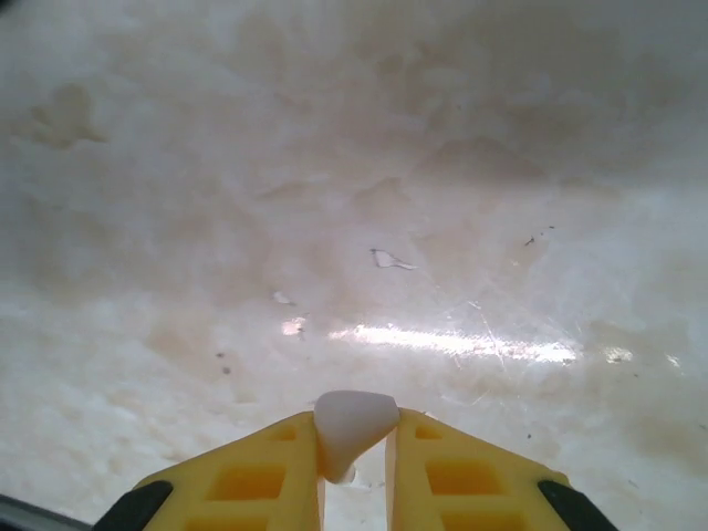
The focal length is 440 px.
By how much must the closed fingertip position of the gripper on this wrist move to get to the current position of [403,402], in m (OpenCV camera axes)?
(0.020, 0.021, 0.092)

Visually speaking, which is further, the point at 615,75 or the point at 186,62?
the point at 186,62

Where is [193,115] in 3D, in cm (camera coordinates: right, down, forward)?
(-6.5, -6.2, 17.4)

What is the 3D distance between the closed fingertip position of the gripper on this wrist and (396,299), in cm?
8.2

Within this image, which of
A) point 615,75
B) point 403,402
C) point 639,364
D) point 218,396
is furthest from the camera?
point 218,396

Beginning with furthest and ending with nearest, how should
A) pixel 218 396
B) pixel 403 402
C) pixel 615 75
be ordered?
pixel 218 396
pixel 403 402
pixel 615 75

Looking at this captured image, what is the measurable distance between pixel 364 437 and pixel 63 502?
1.171ft

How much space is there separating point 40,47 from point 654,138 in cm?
24.0

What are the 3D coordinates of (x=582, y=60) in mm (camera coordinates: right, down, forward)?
(66, -60, 124)

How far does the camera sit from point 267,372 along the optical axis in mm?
207

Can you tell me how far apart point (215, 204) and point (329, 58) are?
7.7cm

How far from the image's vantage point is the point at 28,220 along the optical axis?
22.9 centimetres

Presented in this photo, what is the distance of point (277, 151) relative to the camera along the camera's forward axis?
0.166 metres

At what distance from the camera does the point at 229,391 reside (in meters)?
0.220

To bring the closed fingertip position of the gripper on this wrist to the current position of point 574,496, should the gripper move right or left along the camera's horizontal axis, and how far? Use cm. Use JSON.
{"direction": "right", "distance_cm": 3.0}

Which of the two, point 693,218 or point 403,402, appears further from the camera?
point 403,402

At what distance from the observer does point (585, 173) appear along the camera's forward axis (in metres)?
0.133

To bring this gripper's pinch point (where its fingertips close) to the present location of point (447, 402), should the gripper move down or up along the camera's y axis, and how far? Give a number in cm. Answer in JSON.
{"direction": "down", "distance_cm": 1.9}

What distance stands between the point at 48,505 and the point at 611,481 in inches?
15.18

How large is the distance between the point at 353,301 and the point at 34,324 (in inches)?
8.24

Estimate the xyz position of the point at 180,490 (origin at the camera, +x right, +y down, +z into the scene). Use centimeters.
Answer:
(-2.5, 3.1, 6.1)

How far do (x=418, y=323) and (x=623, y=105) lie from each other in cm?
9.8

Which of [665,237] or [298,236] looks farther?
[298,236]

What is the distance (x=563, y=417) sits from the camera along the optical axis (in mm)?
163

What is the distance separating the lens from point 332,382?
19.5 centimetres

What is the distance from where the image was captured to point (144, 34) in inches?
6.66

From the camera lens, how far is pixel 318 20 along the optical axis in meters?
0.145
